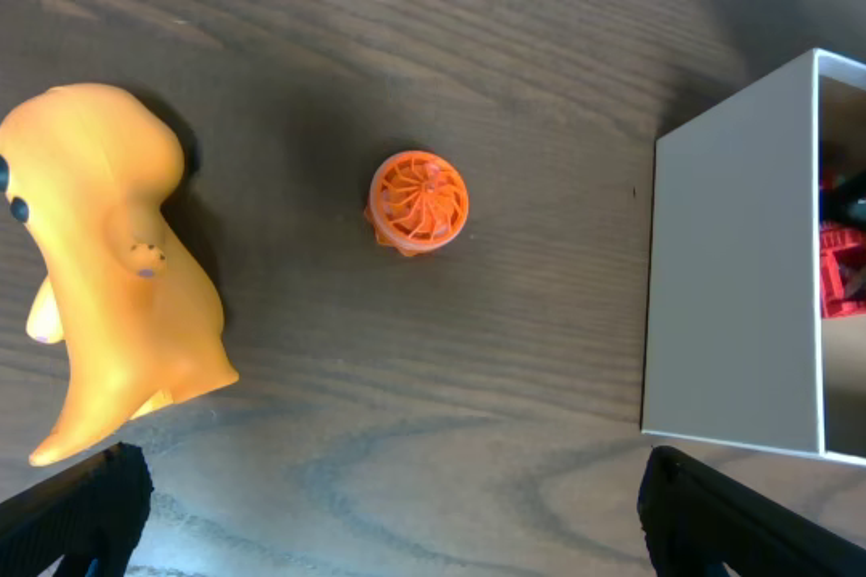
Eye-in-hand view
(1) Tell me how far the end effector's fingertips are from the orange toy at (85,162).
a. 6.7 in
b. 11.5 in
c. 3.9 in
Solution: a
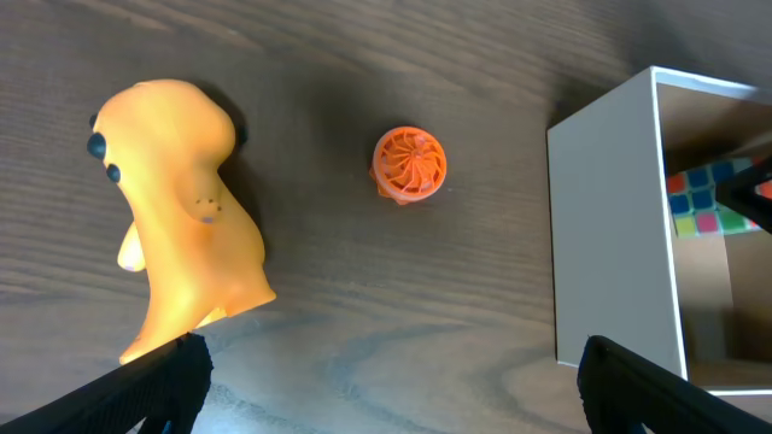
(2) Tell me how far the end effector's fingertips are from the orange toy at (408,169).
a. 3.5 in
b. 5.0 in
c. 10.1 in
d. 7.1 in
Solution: d
